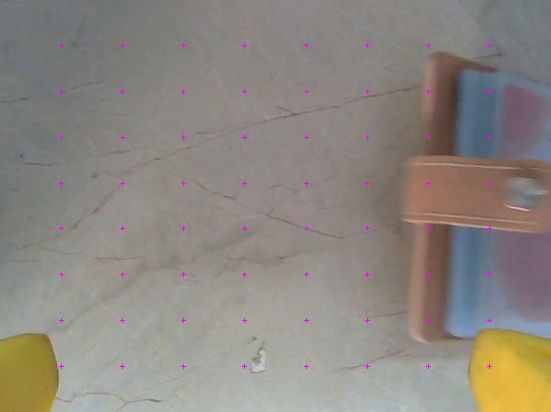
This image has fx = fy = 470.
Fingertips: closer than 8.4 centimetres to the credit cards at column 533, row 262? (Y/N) N.
